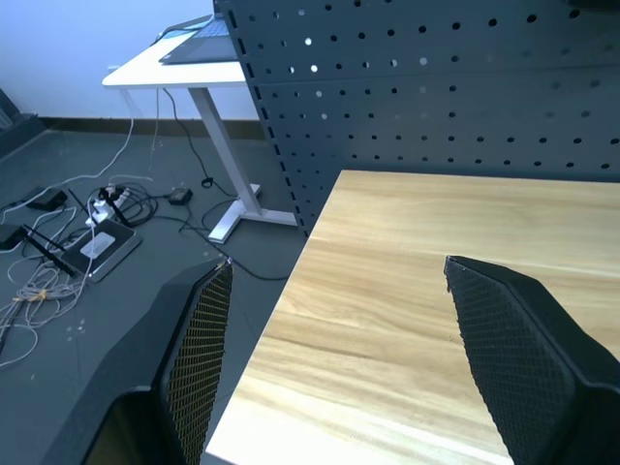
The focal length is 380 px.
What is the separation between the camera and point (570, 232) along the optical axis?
29.1 centimetres

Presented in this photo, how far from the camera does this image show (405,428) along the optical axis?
226mm

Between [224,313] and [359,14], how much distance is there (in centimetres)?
28.8

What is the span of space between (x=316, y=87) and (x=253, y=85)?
0.073 meters

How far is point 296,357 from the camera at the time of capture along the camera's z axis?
0.906ft

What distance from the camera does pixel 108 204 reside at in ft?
4.894

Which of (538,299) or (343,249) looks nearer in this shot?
(538,299)

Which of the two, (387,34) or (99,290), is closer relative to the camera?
(387,34)

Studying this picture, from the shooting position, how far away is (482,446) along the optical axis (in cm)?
21.0

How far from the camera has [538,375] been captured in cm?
6.6

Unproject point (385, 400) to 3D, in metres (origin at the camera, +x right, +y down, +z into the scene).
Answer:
(0.047, 0.106, 0.240)

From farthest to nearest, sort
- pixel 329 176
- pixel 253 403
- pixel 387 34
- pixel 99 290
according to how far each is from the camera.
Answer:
pixel 99 290 > pixel 329 176 > pixel 387 34 > pixel 253 403

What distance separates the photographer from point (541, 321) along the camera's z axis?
68mm

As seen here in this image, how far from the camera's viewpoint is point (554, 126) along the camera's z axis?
30.2cm

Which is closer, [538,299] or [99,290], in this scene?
[538,299]

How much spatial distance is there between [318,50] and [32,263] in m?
1.601

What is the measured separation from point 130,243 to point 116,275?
13.1cm

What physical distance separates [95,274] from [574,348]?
58.23 inches

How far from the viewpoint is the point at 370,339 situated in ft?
0.892

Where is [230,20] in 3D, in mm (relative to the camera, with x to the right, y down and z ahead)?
(-75, -199, 351)

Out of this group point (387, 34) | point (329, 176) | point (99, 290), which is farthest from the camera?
point (99, 290)

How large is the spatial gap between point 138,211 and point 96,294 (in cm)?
41.1

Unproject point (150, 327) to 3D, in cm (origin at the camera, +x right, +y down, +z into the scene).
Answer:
(-2.9, 1.7, 6.8)
